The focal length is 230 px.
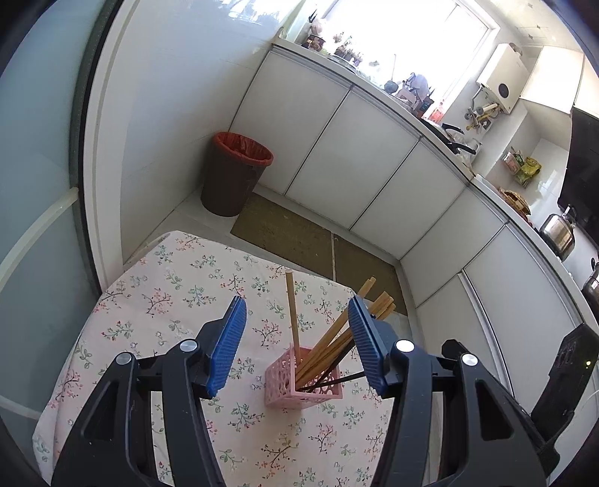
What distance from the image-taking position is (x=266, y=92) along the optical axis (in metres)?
0.857

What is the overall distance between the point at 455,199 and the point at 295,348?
1229 millimetres

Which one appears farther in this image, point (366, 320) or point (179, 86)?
point (179, 86)

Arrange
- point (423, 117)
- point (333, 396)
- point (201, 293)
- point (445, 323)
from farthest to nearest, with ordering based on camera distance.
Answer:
point (423, 117) > point (445, 323) > point (201, 293) > point (333, 396)

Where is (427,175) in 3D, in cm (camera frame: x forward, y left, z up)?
(101.1, -65.5, 35.1)

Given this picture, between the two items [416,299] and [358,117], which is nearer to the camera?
[358,117]

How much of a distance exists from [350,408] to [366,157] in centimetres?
100.1

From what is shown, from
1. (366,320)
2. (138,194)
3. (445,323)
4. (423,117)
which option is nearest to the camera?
(366,320)

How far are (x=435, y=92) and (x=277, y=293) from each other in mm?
1775

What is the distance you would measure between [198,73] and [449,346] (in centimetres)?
71.1

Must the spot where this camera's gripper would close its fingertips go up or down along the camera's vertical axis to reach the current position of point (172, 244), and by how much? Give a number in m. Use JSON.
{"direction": "up", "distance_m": 0.035}

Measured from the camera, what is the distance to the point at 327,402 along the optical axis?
33.8cm

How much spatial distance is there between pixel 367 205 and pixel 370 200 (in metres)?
0.032

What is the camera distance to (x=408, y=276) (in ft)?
3.998

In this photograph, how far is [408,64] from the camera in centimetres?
113.0

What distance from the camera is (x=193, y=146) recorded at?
2.315 ft

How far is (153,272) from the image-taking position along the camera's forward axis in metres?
0.349

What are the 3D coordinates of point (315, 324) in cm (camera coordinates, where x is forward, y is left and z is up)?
(45.6, -3.4, -16.3)

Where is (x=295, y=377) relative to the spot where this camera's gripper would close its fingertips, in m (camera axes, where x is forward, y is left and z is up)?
(0.157, 0.005, -0.152)

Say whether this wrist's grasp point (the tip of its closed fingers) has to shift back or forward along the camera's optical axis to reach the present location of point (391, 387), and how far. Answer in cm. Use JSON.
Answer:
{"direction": "back", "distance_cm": 6.8}

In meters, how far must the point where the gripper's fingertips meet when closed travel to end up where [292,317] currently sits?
0.143

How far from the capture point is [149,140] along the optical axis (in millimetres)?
417

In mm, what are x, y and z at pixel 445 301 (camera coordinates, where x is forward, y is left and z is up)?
(888, -674, -259)

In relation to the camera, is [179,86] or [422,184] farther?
[422,184]

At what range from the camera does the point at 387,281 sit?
1256 mm

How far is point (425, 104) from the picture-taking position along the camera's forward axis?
121.0 centimetres

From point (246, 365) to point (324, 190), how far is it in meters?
0.960
